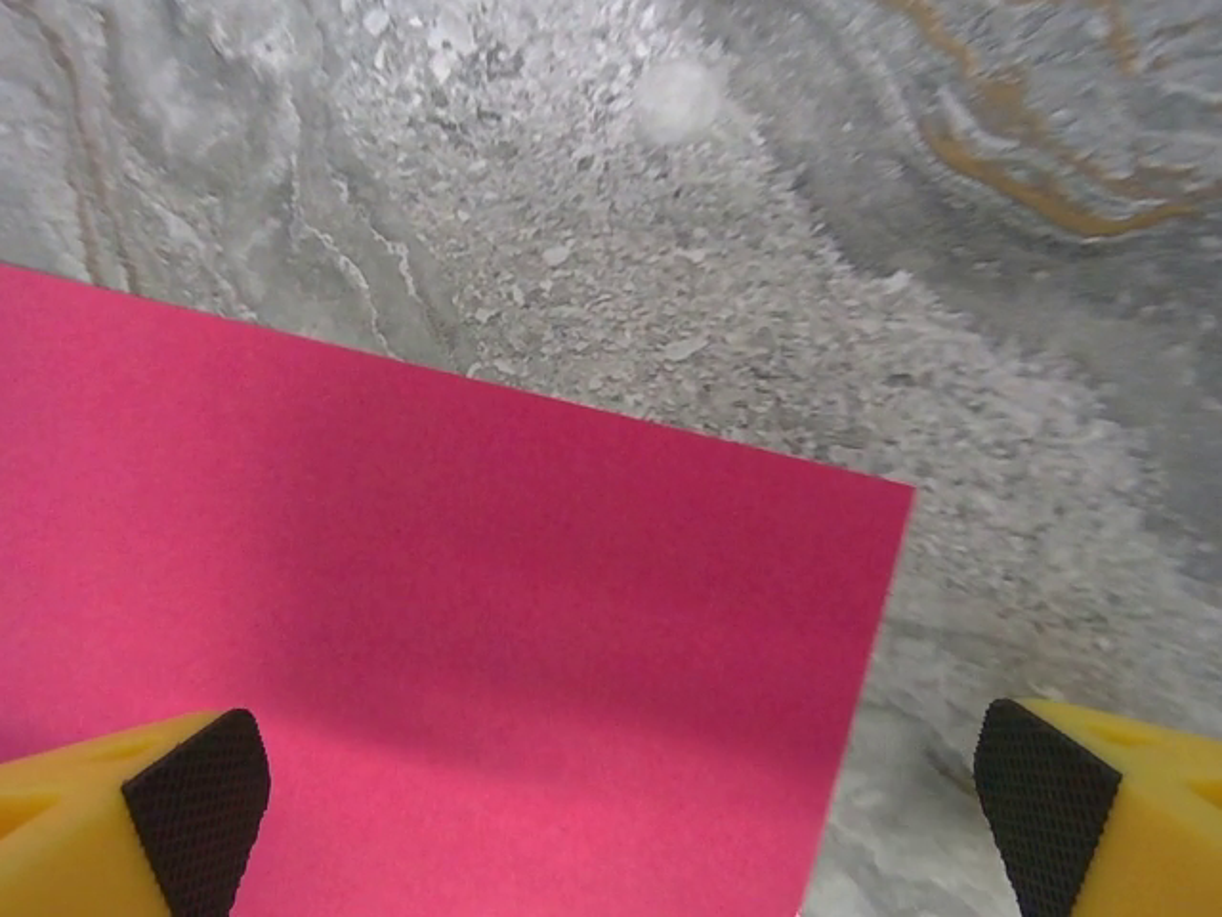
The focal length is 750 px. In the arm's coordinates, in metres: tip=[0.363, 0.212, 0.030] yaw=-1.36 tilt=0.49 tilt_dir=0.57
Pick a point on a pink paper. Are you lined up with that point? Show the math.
Pink paper: pixel (545, 644)
Spot straight below the gripper: (639, 707)
Offset right in the image: about -0.013 m
Offset up in the image: about 0.009 m
Image right, in the arm's axes = (cos(yaw), sin(yaw)) = (cos(-1.36), sin(-1.36)) = (0.209, -0.978)
Image up, in the arm's axes = (-sin(yaw), cos(yaw)) = (0.978, 0.209)
Move = offset right * image right + offset up * image up = -0.013 * (0.209, -0.978) + 0.009 * (0.978, 0.209) = (0.006, 0.015) m
Goal = tip + move = (0.363, 0.212) + (0.006, 0.015) = (0.369, 0.227) m
Length of the move = sqrt(0.006^2 + 0.015^2) = 0.016 m
Lined up (within 0.02 m)? 0.016 < 0.02, so yes
